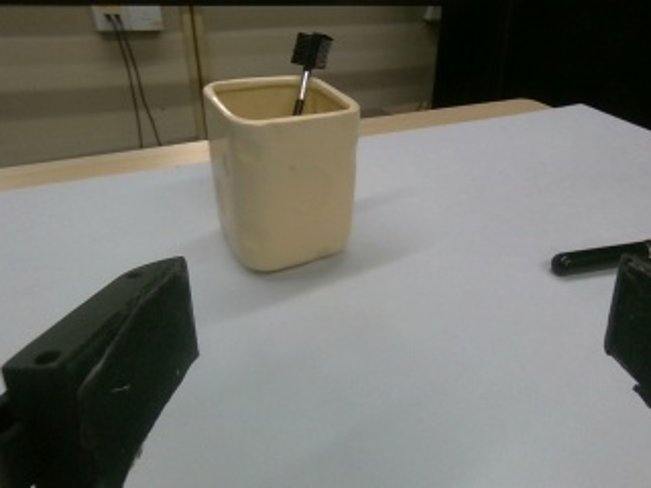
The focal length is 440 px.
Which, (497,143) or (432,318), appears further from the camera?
(497,143)

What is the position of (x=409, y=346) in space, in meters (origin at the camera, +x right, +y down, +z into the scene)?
(0.050, 0.060, 0.256)

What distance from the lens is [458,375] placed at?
239 millimetres

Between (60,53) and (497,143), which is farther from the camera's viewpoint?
(60,53)

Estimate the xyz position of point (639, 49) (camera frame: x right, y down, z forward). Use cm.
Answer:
(75.6, -46.8, 100.0)

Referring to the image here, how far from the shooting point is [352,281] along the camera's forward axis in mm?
301

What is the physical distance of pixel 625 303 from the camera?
81 millimetres

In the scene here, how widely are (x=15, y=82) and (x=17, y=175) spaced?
95.8 centimetres

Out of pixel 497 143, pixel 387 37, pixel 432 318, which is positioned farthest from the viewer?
pixel 387 37

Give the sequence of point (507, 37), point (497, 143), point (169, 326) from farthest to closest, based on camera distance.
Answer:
1. point (507, 37)
2. point (497, 143)
3. point (169, 326)

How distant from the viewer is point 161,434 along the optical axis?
210mm

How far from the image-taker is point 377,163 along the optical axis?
0.45 metres

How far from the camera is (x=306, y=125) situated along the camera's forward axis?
9.75 inches

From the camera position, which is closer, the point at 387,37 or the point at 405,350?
the point at 405,350

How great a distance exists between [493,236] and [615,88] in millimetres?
1033

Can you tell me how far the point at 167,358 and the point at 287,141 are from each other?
185 millimetres

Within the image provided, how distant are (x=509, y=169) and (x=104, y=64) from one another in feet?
3.99

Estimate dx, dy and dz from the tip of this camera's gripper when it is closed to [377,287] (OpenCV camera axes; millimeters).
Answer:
(18, 22, 184)

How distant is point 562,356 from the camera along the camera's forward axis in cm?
25.1

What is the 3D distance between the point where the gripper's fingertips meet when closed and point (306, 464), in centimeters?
12.9

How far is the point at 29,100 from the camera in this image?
48.24 inches

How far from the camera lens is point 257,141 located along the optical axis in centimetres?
24.2

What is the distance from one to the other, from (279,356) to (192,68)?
1.34m

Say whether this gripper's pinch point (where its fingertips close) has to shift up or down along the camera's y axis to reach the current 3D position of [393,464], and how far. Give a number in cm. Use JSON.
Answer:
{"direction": "down", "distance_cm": 9.3}

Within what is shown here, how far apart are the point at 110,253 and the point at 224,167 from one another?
11.4cm

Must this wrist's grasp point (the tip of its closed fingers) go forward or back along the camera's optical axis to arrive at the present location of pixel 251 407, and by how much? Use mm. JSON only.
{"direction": "forward", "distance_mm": 109}

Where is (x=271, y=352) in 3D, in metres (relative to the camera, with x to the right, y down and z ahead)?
(-0.030, 0.061, 0.250)
